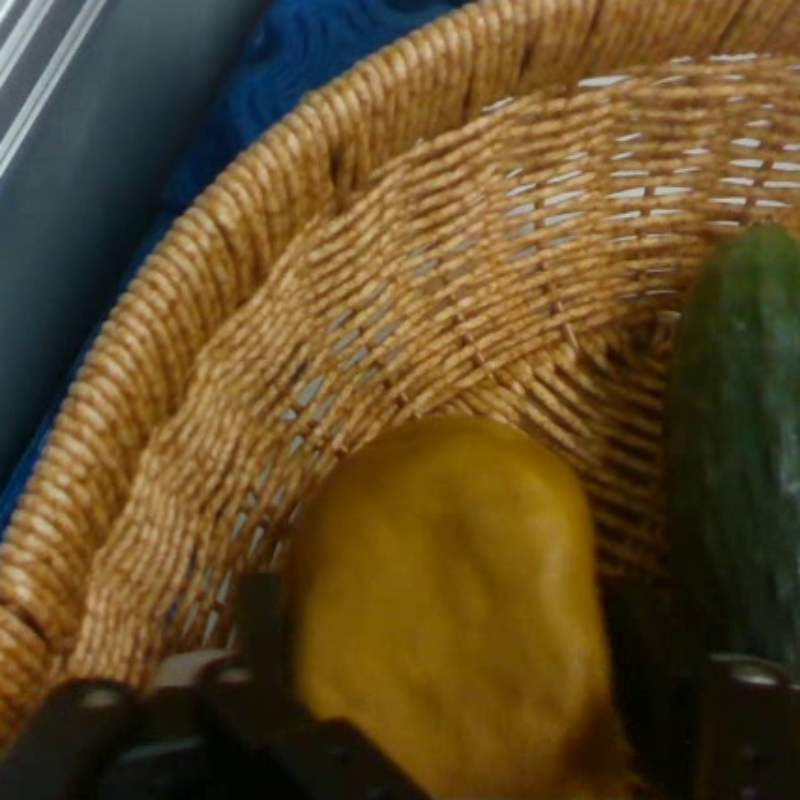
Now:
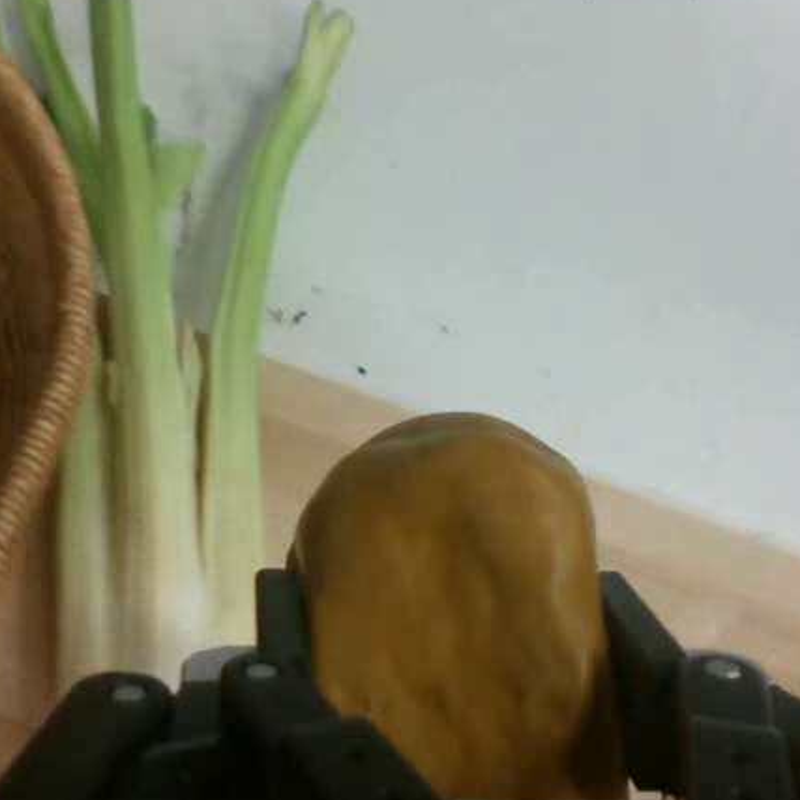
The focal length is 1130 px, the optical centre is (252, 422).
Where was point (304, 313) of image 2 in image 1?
out of view
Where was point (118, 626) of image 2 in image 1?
out of view
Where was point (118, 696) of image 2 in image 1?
on the gripper
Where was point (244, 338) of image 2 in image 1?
out of view
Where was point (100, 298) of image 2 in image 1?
out of view
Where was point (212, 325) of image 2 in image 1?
out of view
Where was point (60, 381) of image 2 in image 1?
out of view
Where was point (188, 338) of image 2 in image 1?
out of view
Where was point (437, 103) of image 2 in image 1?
out of view
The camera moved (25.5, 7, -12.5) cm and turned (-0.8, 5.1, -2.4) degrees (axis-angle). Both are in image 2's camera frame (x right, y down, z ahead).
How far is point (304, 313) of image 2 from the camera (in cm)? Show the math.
In image 1: out of view, so can't triangulate
Estimated depth ~ 40.2 cm
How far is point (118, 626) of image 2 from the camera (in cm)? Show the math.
In image 1: out of view, so can't triangulate
Estimated depth ~ 31.0 cm
